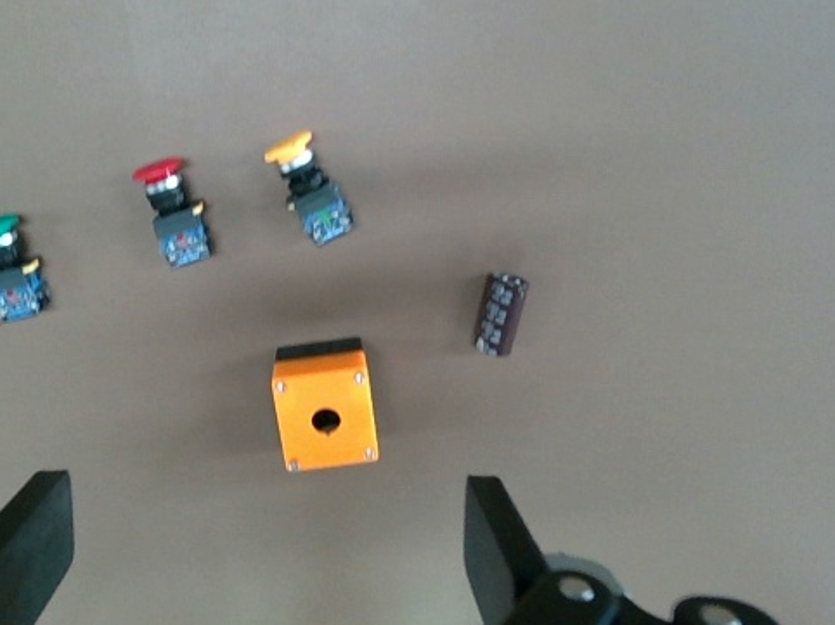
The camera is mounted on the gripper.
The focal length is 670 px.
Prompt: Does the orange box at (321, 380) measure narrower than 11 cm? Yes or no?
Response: yes

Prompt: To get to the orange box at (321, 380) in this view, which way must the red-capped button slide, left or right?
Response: right

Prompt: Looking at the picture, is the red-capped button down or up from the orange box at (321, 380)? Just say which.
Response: up

